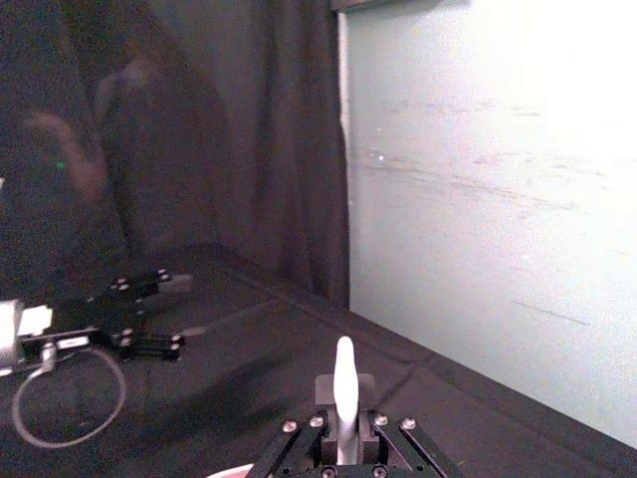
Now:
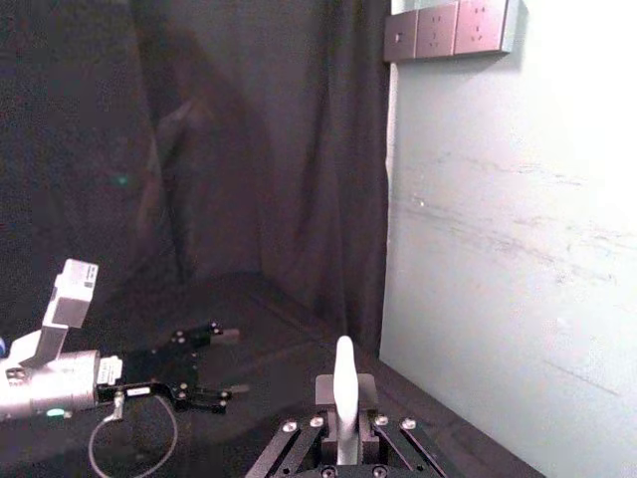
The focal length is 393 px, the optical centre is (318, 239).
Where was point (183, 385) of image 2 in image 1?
[127, 331]
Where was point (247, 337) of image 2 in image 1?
[207, 300]
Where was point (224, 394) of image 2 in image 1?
[175, 338]
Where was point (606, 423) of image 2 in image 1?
[575, 354]
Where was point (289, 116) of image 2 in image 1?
[236, 71]
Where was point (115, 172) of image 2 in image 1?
[45, 136]
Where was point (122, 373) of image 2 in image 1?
[52, 323]
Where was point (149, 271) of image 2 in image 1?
[95, 247]
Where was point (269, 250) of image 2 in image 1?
[226, 219]
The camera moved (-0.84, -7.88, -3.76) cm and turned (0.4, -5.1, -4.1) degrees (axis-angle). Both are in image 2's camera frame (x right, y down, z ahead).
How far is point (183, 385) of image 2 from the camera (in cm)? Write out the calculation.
Match in image 1: (127, 331)
Lens distortion: small
Without the rotation = (127, 331) rotated by (-0.4, 5.1, 4.1) degrees = (162, 318)
Disparity in y = 318 - 385 = -67 px
Pixels from centre = 318 - 239 = 79 px
Depth = (focal length · move down - pixels from centre · move ahead) / disparity = (393 · (-7.88) - 79 · (-3.76)) / (-67) = (-3096.84 - (-297.04)) / (-67) = -2799.8 / (-67) = 41.8 cm
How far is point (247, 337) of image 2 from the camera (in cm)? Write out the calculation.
Match in image 1: (207, 300)
Lens distortion: small
Without the rotation = (207, 300) rotated by (-0.4, 5.1, 4.1) degrees = (240, 295)
Disparity in y = 295 - 337 = -42 px
Pixels from centre = 295 - 239 = 56 px
Depth = (focal length · move down - pixels from centre · move ahead) / disparity = (393 · (-7.88) - 56 · (-3.76)) / (-42) = (-3096.84 - (-210.56)) / (-42) = -2886.28 / (-42) = 68.7 cm
